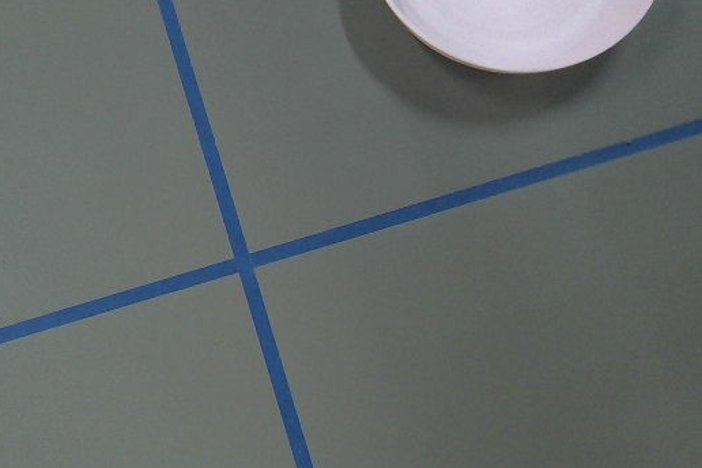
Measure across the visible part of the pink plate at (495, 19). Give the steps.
Real size ≈ 15.3 cm
Edge pixels: (402, 21), (638, 21)
Size in the image = 638 − 402 = 236 px
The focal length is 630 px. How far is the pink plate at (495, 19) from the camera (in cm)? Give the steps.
Depth = focal length × real size ÷ size in the image = 630 × 15.3 ÷ 236 = 40.8 cm
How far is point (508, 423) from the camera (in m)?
0.40
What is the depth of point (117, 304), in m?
0.42
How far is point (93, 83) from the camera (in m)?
0.44
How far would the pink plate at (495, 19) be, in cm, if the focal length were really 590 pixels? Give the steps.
Depth = focal length × real size ÷ size in the image = 590 × 15.3 ÷ 236 = 38.2 cm
